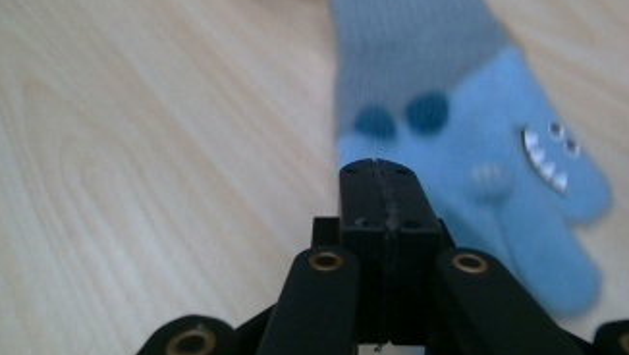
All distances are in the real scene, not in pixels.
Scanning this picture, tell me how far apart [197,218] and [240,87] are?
0.053 meters

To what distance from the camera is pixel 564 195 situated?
127 mm

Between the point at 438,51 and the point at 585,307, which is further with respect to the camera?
the point at 438,51

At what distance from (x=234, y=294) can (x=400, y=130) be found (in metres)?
0.073

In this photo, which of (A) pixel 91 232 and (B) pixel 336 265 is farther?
(A) pixel 91 232

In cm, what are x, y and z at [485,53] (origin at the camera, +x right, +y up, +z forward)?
(6.1, 4.5, 14.6)

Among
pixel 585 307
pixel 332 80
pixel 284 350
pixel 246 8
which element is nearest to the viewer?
pixel 284 350

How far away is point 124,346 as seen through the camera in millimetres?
132

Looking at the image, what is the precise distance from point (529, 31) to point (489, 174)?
0.234ft

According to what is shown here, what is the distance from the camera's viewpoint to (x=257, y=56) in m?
0.166

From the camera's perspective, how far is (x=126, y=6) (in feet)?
0.620

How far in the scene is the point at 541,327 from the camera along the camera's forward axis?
0.180 feet

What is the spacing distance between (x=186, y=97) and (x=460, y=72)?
0.336ft

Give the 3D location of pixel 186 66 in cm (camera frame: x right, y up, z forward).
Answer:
(-5.2, 4.5, 17.0)

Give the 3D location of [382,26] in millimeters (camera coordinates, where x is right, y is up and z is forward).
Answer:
(27, 59, 159)

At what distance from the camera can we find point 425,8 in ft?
0.521

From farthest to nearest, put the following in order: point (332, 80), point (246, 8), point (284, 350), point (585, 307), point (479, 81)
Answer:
point (246, 8) > point (332, 80) > point (479, 81) > point (585, 307) > point (284, 350)

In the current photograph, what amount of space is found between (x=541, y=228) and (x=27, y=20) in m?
0.229

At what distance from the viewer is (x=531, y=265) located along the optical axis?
102 mm

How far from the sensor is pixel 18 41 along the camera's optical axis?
0.191 m

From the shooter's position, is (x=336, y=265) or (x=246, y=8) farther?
(x=246, y=8)

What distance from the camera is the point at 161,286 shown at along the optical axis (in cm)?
13.7

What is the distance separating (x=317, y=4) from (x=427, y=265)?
13.2 centimetres
